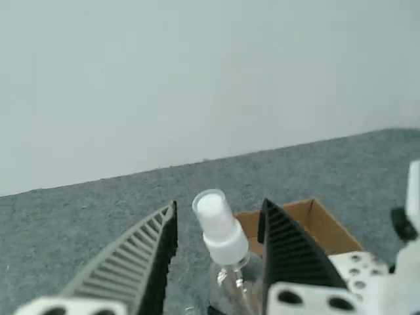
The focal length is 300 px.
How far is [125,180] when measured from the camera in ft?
1.888

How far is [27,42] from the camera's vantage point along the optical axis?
1.456 feet

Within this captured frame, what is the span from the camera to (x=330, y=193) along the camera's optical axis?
1.787 ft

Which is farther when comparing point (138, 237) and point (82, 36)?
point (82, 36)

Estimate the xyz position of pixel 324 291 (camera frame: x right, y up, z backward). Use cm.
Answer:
(2.9, -3.3, -7.5)

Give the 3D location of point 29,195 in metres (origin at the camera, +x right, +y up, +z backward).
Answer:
(-0.322, -0.064, -0.531)

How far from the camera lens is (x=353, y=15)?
0.541 meters

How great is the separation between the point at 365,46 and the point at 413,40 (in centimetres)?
11.0

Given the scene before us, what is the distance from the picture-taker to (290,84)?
1.962ft

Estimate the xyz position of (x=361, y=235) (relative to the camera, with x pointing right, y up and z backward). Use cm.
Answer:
(23.7, -11.7, -46.4)

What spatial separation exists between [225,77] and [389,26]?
0.332 metres

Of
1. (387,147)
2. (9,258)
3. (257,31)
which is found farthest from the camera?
(387,147)

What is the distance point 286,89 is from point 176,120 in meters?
0.232

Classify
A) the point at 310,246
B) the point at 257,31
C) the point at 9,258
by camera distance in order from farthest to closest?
the point at 257,31
the point at 9,258
the point at 310,246

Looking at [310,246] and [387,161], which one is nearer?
[310,246]

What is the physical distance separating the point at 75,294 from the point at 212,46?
0.502 meters

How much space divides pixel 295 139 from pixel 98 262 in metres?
0.642

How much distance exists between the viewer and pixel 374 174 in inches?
23.27

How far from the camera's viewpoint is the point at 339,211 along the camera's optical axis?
50.8cm

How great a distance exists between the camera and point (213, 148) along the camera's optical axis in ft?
2.107

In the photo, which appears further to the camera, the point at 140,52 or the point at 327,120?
the point at 327,120

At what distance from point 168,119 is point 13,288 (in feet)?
1.174

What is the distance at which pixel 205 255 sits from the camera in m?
0.435
